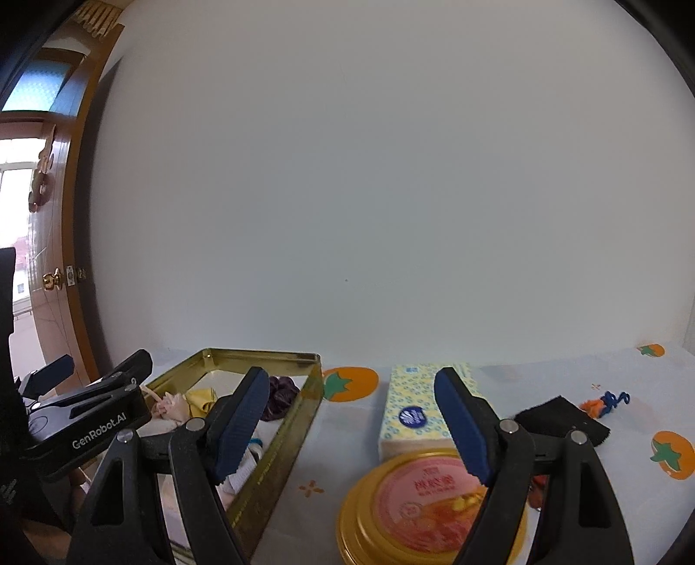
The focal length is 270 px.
Question: Seen from the camera, which is farther off, the spot at pixel (282, 357) or the tissue pack near (417, 409)?
Answer: The spot at pixel (282, 357).

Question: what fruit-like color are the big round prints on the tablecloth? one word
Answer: orange

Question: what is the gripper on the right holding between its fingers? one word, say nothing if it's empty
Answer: nothing

Question: which of the black cloth near (560, 420) and the round can near (430, 500) does the camera see from farther away
Answer: The black cloth.

Question: the depth at the spot at pixel (369, 519)?
Answer: ~11.0 centimeters.

Question: Camera distance of the tin near (300, 417)?
Answer: ~23.9 centimeters.

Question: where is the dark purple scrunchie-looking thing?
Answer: it's in the gold rectangular tin on the left.

